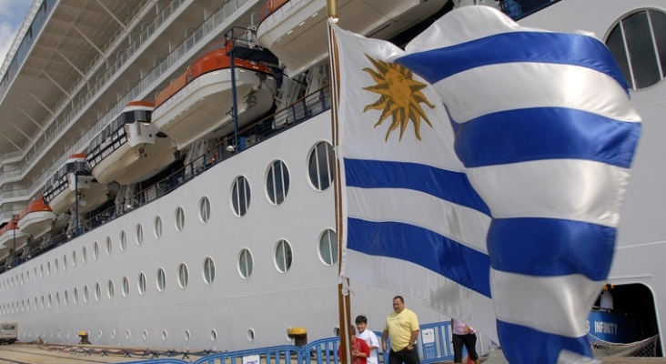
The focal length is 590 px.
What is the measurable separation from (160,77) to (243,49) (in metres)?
6.82

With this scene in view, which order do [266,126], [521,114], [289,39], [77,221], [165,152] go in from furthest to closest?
[77,221]
[165,152]
[266,126]
[289,39]
[521,114]

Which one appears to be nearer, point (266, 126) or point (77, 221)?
point (266, 126)

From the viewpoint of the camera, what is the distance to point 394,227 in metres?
4.16

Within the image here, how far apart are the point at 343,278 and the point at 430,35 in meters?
1.80

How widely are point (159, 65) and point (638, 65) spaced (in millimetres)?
16130

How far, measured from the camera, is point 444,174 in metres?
3.84

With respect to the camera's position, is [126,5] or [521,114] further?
[126,5]

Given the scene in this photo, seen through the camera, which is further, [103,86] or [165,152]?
[103,86]

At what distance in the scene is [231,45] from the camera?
43.5 ft

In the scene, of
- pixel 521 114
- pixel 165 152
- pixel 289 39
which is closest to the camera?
pixel 521 114

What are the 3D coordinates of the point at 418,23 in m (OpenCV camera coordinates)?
(1.56, -2.91, 10.84)

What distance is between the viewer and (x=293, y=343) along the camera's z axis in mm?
9914

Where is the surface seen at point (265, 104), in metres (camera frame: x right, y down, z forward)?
(-1.67, -1.92, 14.58)

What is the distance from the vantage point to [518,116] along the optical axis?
9.12ft

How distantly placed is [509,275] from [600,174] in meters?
0.59

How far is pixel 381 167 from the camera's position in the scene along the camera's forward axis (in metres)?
4.21

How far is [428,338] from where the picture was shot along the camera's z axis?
774cm

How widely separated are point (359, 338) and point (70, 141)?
27244mm

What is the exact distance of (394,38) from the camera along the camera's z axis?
1184cm

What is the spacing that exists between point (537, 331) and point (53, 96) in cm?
3171

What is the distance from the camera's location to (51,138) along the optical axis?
30453mm

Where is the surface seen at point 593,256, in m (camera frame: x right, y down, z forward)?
(1.09, 0.31, 2.46)
